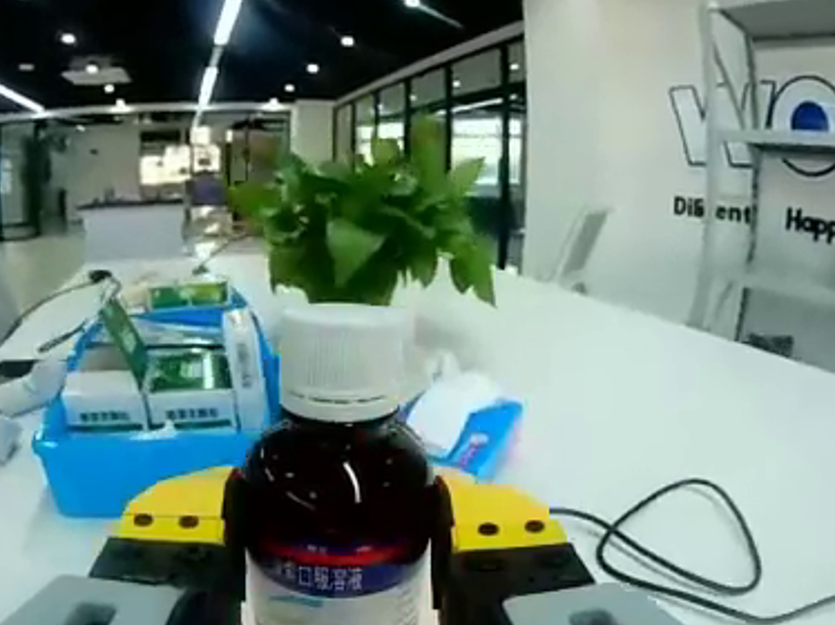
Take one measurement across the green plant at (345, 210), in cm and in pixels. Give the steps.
Physical size ≈ 30.9 cm
Opposite edges: (237, 210), (465, 210)
Size in pixels = 465 - 237 = 228 px
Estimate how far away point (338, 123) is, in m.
5.896
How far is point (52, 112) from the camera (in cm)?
515.8
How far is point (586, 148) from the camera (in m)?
2.595
